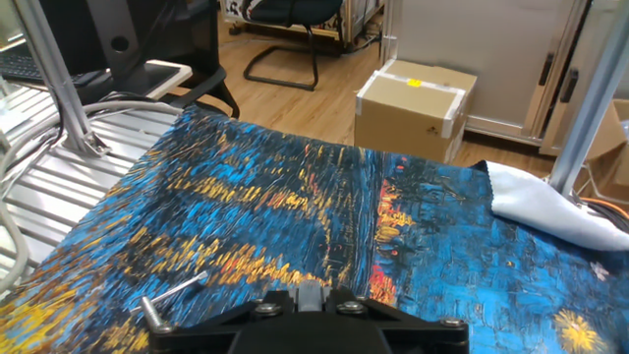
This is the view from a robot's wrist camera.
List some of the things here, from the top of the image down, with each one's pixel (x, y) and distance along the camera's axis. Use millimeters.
1. black computer monitor: [119, 36], 1065 mm
2. white metal cabinet: [512, 46], 1896 mm
3. black keyboard: [14, 67], 1265 mm
4. black chair: [208, 77], 1566 mm
5. cardboard box: [404, 107], 1801 mm
6. cardboard box: [608, 154], 1588 mm

